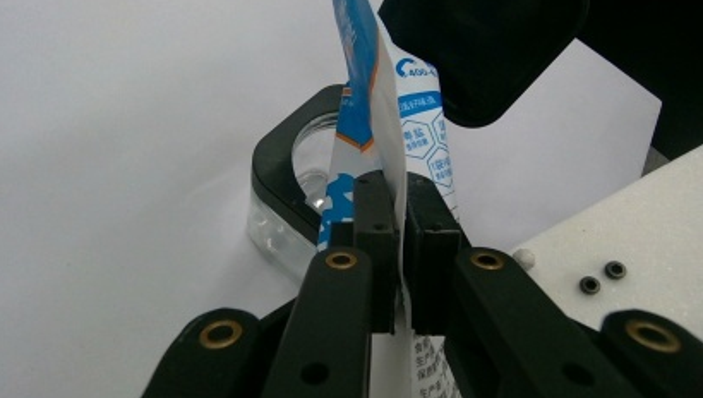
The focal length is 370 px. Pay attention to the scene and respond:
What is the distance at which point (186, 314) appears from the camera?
0.630 ft

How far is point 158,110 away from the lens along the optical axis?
0.784 ft

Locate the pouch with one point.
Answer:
[400, 163]

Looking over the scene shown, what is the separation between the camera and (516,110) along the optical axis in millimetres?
337

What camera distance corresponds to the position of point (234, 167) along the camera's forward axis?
23.6cm

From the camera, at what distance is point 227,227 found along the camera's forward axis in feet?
0.72

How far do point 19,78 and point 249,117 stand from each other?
0.14 m

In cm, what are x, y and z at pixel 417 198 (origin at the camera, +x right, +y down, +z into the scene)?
(1.6, 0.0, 9.0)

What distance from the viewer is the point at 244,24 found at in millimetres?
292

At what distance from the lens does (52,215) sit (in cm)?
19.5

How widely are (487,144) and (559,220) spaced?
82 millimetres

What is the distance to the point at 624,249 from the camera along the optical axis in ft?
0.30

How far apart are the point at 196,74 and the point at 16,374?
0.19 m

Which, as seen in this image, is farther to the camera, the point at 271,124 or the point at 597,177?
the point at 597,177

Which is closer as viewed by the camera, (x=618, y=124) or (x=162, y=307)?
(x=162, y=307)

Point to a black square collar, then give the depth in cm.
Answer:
(285, 186), 14.9 cm

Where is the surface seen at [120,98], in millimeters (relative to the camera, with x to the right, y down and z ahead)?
(-147, -64, 236)

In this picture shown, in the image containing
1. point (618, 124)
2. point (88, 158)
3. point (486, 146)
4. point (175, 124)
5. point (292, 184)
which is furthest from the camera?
point (618, 124)

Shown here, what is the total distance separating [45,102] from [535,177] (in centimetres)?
34.9
